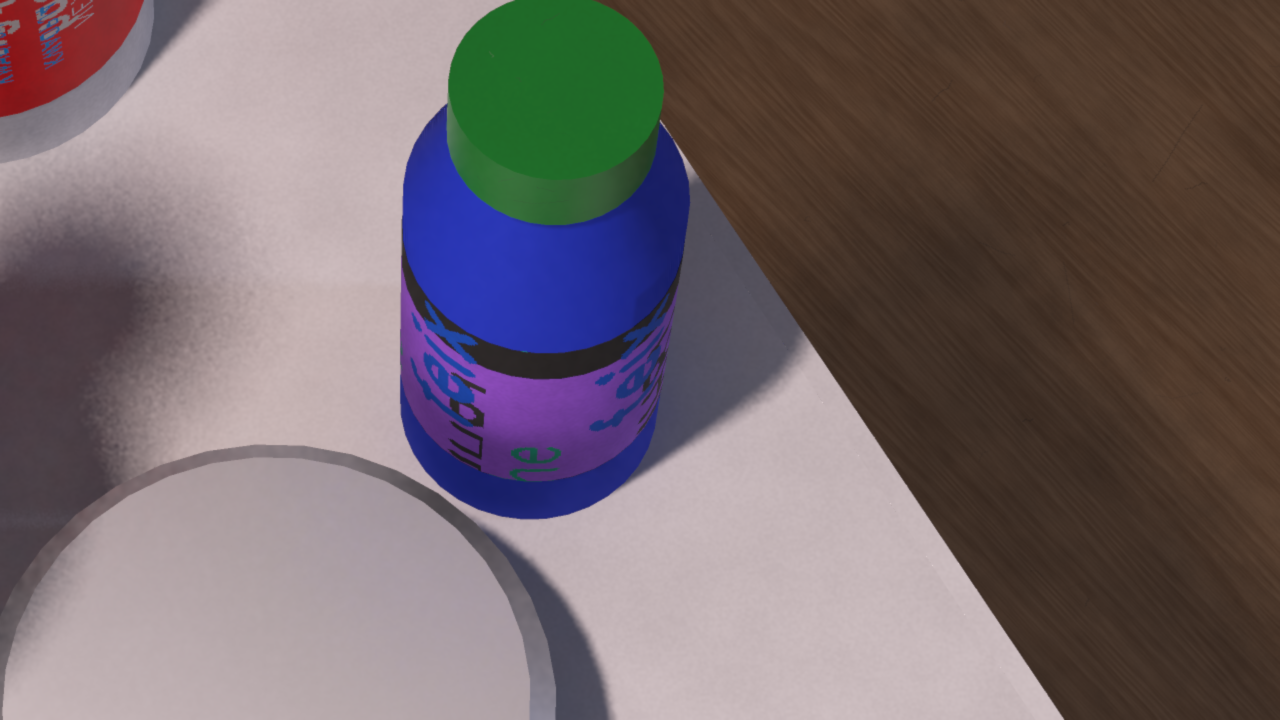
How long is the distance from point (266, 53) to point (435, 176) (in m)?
0.110

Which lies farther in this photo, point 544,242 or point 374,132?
point 374,132

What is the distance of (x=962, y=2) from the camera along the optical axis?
7.202 feet

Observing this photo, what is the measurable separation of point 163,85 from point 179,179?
0.061 ft

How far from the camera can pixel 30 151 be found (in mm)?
612

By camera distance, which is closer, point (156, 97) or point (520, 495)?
point (520, 495)

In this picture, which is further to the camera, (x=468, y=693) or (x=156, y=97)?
(x=156, y=97)

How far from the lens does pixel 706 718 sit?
577 millimetres

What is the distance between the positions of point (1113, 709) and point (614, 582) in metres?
1.445

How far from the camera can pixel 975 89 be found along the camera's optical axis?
2169 millimetres

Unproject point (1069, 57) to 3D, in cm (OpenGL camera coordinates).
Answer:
(25.6, 18.0, -218.3)

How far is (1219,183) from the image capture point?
2.151m

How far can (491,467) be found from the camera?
0.574 meters

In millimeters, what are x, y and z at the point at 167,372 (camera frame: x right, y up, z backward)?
(-77, -2, -598)

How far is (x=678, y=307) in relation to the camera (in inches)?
23.98

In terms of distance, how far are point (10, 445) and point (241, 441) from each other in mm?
37

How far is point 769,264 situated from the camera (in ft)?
6.914
